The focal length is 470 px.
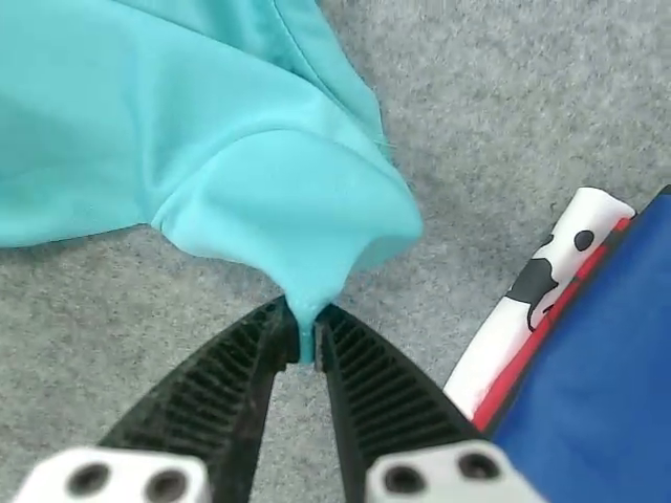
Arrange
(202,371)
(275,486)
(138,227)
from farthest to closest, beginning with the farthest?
(275,486), (138,227), (202,371)

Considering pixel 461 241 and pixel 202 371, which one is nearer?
pixel 202 371

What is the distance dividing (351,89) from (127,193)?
0.102 m

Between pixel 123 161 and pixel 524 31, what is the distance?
17.4 cm

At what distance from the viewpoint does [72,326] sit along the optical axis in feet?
0.724

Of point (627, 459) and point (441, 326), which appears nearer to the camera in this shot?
point (627, 459)

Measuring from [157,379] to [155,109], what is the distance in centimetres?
12.6

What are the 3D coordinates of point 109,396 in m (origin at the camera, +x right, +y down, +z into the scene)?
(-0.106, 0.072, 0.230)

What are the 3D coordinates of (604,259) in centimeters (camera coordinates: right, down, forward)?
(10.9, 0.5, 18.9)

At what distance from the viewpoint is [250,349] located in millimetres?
111

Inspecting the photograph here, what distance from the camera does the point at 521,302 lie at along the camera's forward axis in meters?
0.212

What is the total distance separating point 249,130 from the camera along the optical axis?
184 millimetres

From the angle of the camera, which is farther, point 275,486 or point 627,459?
point 275,486

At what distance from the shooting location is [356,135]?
18.3cm

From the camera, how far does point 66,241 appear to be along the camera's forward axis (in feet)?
0.692

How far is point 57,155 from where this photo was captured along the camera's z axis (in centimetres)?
19.4

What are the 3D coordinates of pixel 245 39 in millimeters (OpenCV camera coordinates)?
(-32, -81, 186)

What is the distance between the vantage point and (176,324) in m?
0.222

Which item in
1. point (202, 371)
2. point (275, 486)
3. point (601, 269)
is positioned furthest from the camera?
point (275, 486)

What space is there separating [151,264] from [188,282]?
0.059 feet

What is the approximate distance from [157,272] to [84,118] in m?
0.071

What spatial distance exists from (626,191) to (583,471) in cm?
12.6

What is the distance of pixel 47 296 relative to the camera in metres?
0.217
